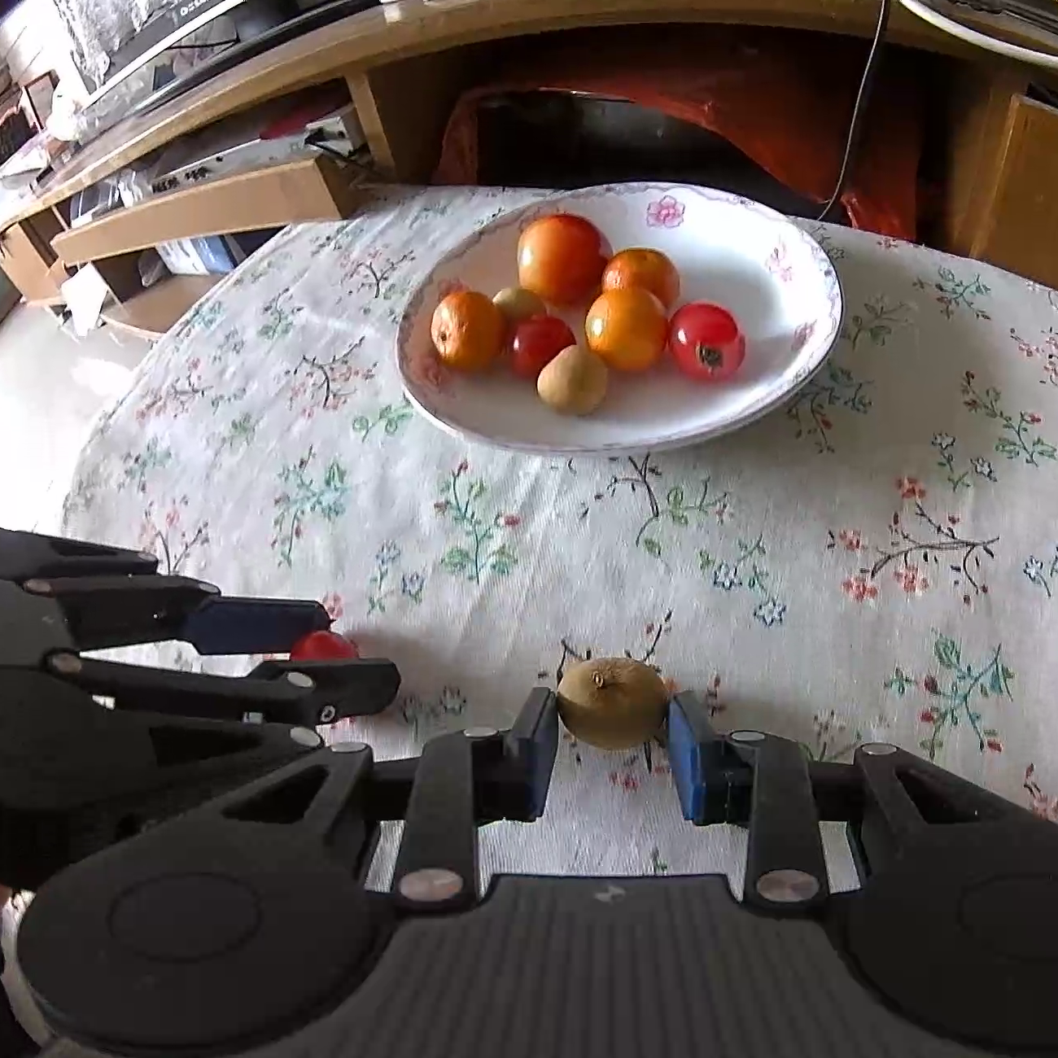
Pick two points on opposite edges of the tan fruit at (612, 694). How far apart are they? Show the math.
True size ≈ 2.2 cm
Edge pixels: (612, 658), (612, 749)
Apparent size = 749 - 658 = 91 px
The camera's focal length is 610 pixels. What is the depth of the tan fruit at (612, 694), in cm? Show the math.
Depth = focal length * true size / apparent size = 610 * 2.2 / 91 = 14.7 cm
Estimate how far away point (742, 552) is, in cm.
19.9
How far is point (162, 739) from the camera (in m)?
0.091
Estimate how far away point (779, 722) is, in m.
0.171
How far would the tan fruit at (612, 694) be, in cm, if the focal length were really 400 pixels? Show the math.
Depth = focal length * true size / apparent size = 400 * 2.2 / 91 = 9.7 cm
